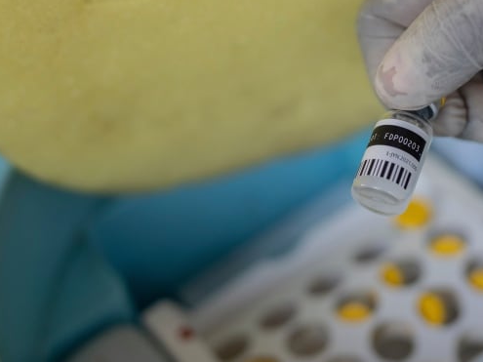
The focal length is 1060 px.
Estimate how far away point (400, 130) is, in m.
0.286
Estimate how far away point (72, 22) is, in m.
0.320
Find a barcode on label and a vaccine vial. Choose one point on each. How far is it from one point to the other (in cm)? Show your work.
Barcode on label: at (385, 171), depth ≈ 27.9 cm
Vaccine vial: at (393, 160), depth ≈ 28.0 cm
Difference across the image ≈ 0.3 cm
Depth difference = 28.0 - 27.9 = 0.1 cm
Straight-line distance = sqrt(difference across the image^2 + depth difference^2) = sqrt(0.3^2 + 0.1^2) = 0.3 cm
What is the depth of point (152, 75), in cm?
34.9
